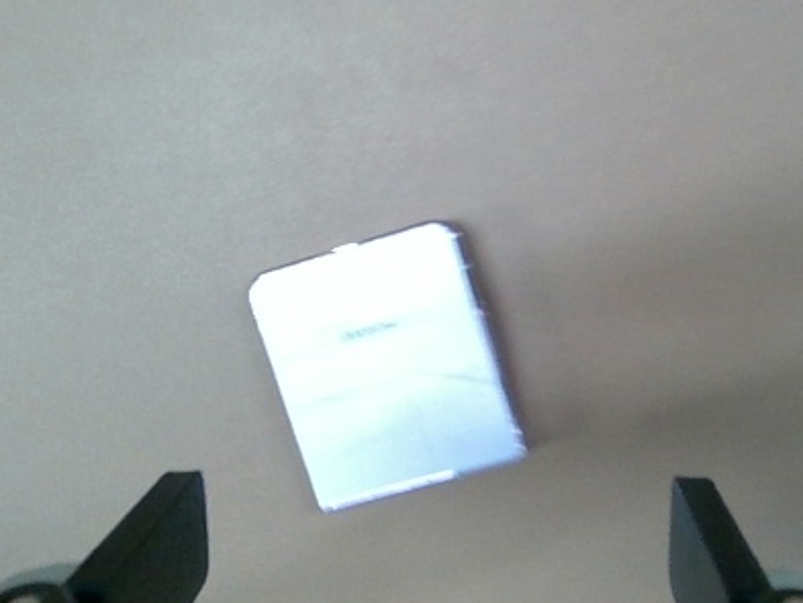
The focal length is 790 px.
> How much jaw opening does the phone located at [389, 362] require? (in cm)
Maybe 8.0 cm.
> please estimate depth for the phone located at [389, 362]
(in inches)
Roughly 11.1 in.
